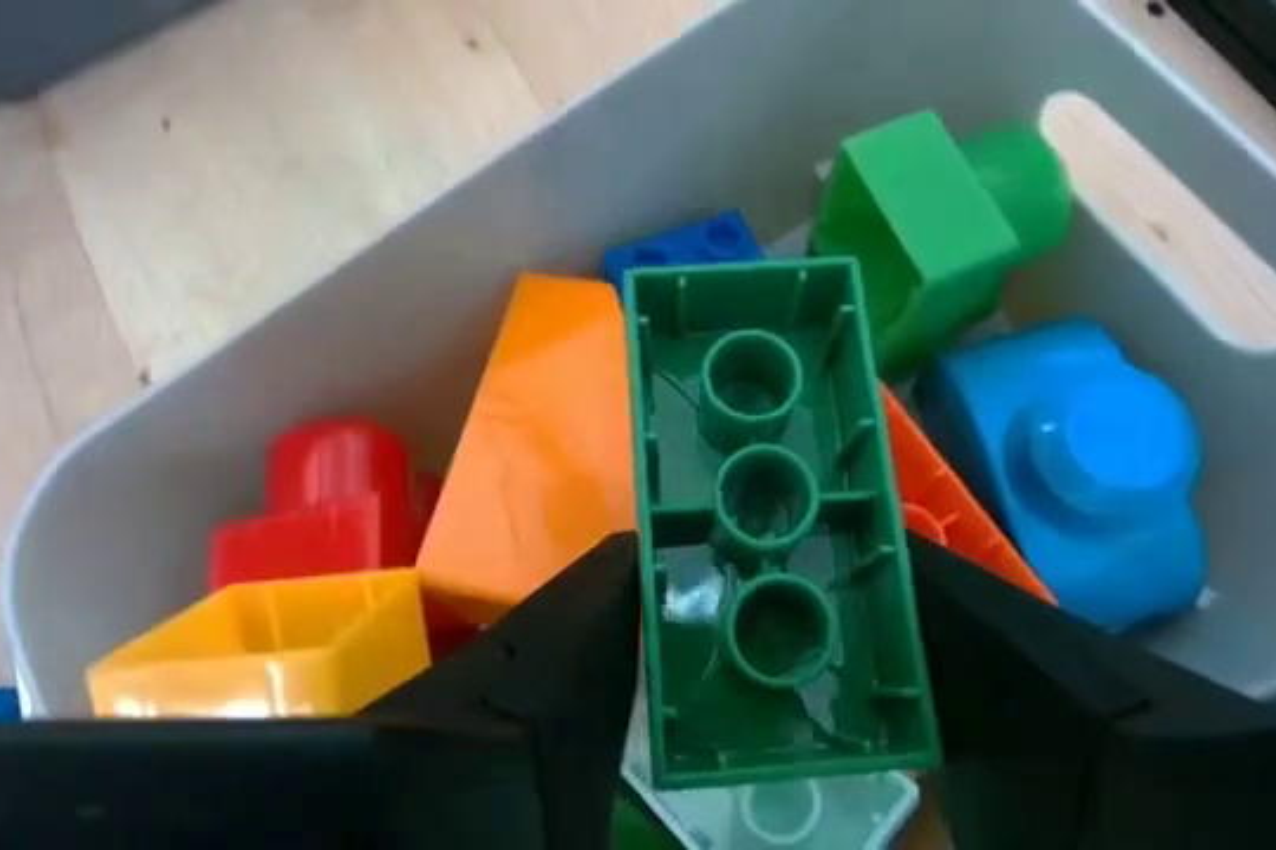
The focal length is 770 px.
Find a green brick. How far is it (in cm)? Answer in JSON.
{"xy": [783, 638], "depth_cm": 9.5}
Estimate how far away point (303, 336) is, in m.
0.129
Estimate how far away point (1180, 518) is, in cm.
12.8
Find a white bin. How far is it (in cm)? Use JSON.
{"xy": [698, 138], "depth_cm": 14.7}
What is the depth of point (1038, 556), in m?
0.131
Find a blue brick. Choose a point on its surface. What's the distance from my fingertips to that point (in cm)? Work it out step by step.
Where the fingertips would meet: at (758, 560), depth: about 10.9 cm
Blue brick: at (714, 239), depth: about 16.0 cm
Forward = object depth - fingertip depth = 16.0 - 10.9 = 5.1 cm
Right of the fingertips: about -0.4 cm
Down from the fingertips: about -5.8 cm
Total distance = sqrt(forward^2 + right^2 + down^2) = sqrt(5.1^2 + (-0.4)^2 + (-5.8)^2) = 7.7 cm
